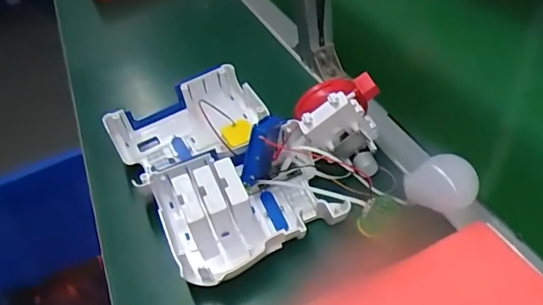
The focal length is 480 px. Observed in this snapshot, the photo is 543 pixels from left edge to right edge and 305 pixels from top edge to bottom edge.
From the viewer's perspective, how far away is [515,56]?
0.989m

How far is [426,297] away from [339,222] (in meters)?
0.125

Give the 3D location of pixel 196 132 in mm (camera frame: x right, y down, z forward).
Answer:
(-97, -26, 622)

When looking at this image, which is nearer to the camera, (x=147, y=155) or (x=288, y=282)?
(x=288, y=282)

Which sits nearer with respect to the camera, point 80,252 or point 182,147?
point 182,147

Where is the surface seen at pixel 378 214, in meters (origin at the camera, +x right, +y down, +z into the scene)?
(0.115, 0.066, 0.515)

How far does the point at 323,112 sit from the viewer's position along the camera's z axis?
0.516 m

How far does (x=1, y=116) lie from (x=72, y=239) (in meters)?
0.863

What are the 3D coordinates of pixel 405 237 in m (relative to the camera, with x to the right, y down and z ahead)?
(0.141, 0.089, 0.505)

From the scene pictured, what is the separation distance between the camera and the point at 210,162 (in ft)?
1.708

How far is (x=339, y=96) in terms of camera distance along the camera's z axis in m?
0.515

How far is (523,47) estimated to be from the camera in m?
0.958

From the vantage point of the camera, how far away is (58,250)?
3.123ft

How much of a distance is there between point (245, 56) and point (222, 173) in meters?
0.647

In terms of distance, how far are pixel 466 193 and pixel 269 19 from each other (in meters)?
0.744

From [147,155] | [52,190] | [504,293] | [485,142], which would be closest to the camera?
[504,293]

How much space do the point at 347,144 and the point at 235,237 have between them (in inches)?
6.37

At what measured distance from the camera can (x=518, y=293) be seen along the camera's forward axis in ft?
1.351

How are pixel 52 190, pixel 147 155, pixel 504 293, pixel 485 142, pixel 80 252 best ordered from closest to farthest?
pixel 504 293 → pixel 147 155 → pixel 52 190 → pixel 80 252 → pixel 485 142

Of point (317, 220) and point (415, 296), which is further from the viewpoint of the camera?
point (317, 220)

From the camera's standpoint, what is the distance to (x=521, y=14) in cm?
88.9

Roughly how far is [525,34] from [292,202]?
671 mm

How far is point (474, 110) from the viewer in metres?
1.155
